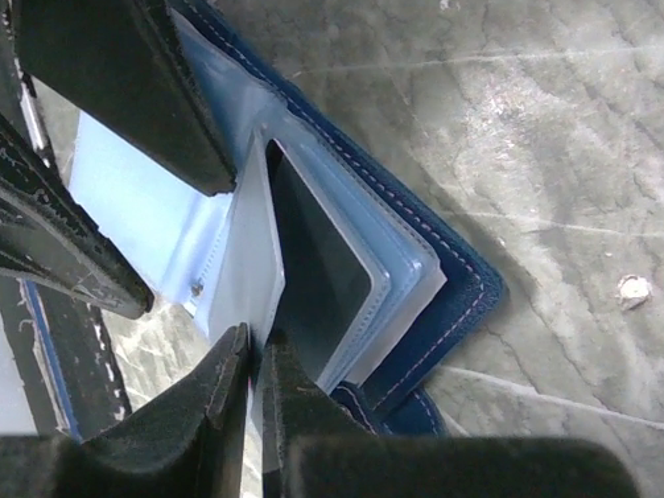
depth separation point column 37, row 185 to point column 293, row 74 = 53 mm
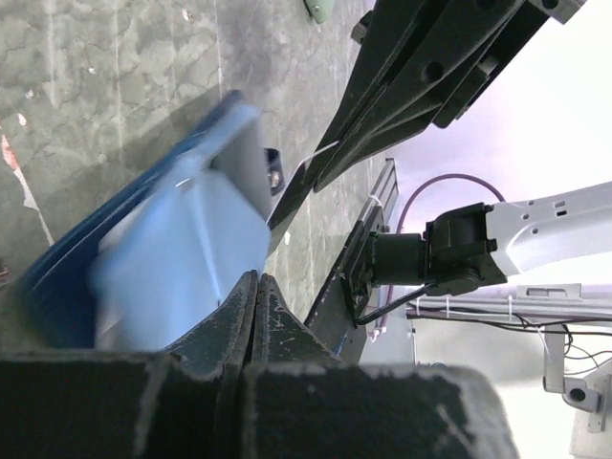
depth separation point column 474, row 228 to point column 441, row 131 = 250 mm
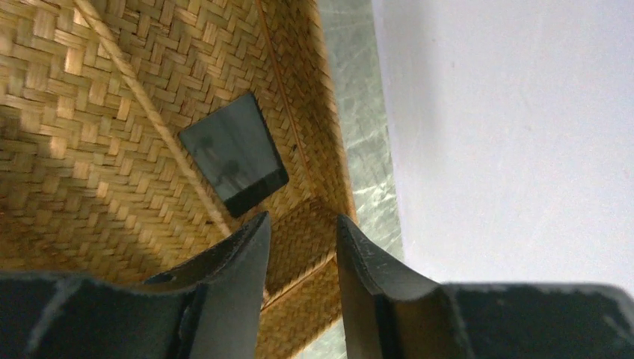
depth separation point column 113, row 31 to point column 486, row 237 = 147 mm
